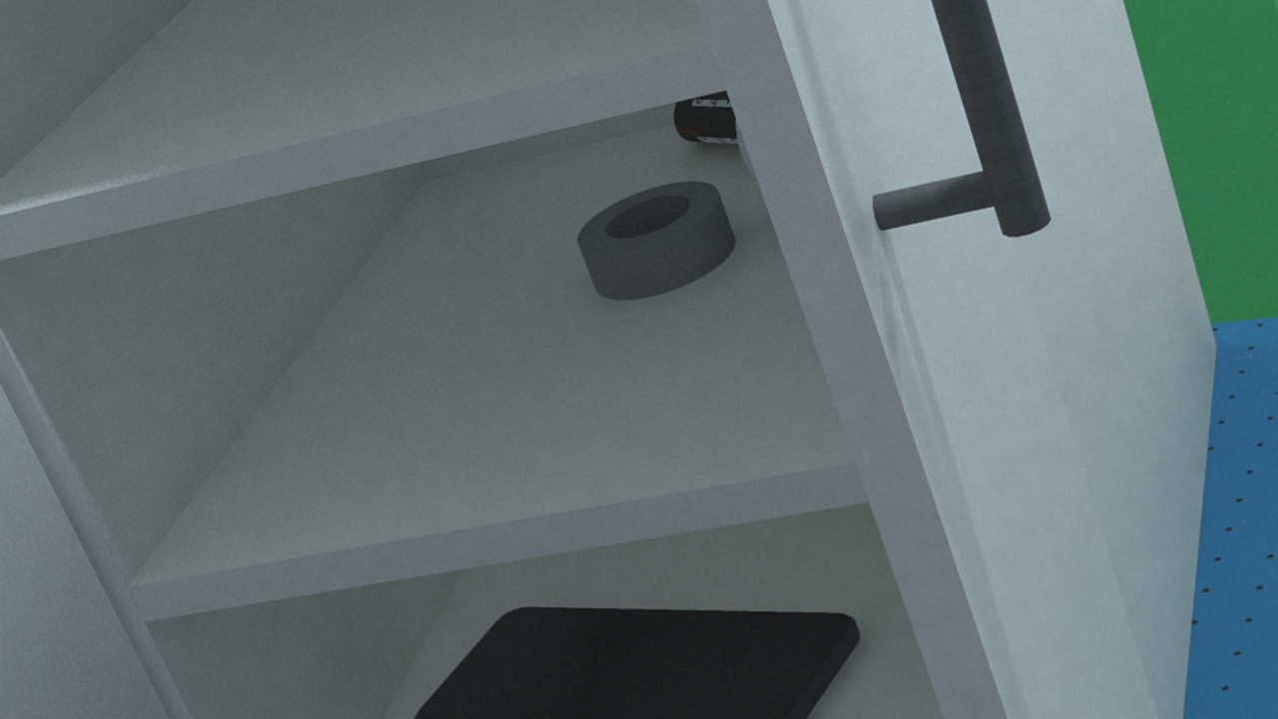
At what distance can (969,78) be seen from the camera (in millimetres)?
508

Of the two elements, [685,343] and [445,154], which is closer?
[445,154]

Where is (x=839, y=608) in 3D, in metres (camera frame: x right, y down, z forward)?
(0.073, 0.091, 0.904)

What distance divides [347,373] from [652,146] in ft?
0.585

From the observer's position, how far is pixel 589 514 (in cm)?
74.5

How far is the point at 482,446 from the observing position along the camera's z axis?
2.646 ft

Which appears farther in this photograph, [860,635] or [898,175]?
[860,635]

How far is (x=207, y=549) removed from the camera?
2.651ft

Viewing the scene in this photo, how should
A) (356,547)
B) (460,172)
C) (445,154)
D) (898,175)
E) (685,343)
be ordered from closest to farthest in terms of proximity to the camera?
(898,175)
(445,154)
(356,547)
(685,343)
(460,172)

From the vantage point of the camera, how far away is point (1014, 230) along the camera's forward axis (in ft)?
1.714

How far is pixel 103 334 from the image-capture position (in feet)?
2.678

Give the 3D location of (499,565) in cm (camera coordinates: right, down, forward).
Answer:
(-5.7, 8.5, 102.2)

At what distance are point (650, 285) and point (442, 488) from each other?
0.123m

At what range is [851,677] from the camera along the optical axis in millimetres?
861

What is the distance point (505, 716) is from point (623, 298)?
0.159 metres

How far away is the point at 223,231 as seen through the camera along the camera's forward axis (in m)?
0.899

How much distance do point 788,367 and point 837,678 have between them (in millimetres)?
138

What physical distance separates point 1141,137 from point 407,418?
30.0 centimetres

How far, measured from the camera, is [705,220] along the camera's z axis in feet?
2.843

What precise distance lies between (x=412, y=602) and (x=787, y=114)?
0.524m

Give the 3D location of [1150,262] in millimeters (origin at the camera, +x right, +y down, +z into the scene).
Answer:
(186, -35, 900)

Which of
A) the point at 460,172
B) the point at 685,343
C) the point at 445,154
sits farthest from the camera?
the point at 460,172

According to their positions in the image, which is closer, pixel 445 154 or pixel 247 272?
pixel 445 154
